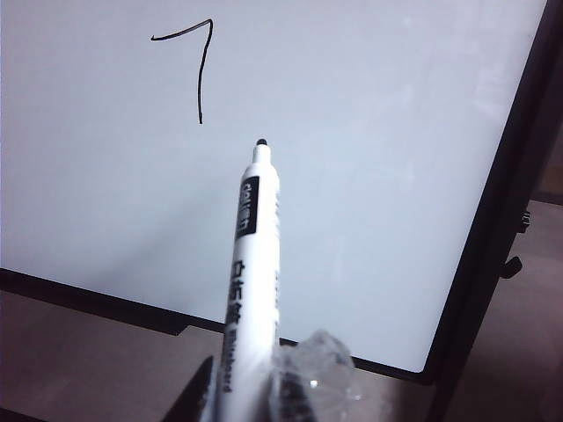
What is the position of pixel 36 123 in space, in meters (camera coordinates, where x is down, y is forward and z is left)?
(-0.101, 0.471, 0.293)

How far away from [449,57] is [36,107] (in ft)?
1.46

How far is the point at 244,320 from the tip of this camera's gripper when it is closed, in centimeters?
1.0

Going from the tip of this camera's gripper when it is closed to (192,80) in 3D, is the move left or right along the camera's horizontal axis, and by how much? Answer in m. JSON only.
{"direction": "left", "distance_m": 0.087}

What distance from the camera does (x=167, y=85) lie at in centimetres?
41.6

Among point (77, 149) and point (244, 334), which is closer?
point (244, 334)

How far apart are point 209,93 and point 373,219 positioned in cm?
21.5

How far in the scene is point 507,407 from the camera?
129.2 cm

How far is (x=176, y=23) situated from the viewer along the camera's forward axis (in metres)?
0.39

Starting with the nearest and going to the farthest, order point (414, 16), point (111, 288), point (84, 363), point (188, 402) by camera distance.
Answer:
point (188, 402), point (414, 16), point (111, 288), point (84, 363)

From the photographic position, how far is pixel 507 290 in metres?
1.88

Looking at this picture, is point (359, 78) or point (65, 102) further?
point (65, 102)

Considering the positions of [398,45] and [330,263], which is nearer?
[398,45]

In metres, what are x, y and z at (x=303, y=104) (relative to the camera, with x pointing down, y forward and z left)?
(-0.104, 0.393, -0.017)

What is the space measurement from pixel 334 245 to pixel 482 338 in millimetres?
1395

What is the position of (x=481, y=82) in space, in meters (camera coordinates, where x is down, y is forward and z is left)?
(-0.112, 0.351, -0.170)

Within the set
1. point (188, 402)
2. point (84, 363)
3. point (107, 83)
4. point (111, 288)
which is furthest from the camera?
point (84, 363)

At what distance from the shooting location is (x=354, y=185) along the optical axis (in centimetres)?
41.4

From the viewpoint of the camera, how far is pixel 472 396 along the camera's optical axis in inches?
51.89

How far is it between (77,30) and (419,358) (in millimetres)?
528

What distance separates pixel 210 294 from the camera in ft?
1.69

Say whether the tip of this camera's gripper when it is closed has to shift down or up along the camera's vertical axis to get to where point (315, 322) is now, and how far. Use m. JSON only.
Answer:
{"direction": "down", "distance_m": 0.103}

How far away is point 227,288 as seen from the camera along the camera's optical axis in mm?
506

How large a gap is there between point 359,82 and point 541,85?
151 millimetres

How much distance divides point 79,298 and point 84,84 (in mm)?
302

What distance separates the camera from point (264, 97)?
39.8cm

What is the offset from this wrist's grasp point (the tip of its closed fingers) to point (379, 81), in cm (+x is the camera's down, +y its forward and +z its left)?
(-15.6, 27.4, -9.5)
